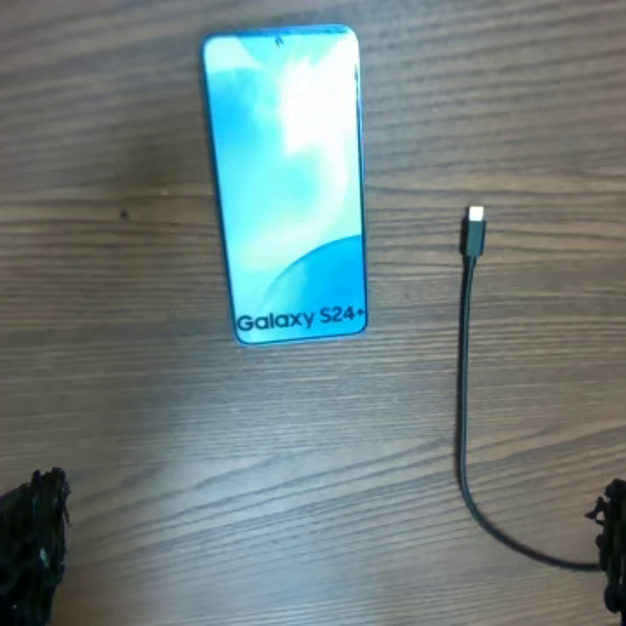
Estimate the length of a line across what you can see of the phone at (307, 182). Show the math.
Physical span ≈ 7.3 cm
Edge pixels: (218, 191), (362, 177)
Span in pixels = √((362 - 218)² + (191 - 177)²) = 145 px
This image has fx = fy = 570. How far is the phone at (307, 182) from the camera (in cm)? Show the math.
Depth = focal length × physical span / span in pixels = 570 × 7.3 / 145 = 28.7 cm
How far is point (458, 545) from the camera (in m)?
0.391
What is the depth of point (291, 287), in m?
0.306
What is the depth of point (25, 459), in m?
0.326
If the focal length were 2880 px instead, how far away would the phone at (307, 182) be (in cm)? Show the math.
Depth = focal length × physical span / span in pixels = 2880 × 7.3 / 145 = 145.0 cm
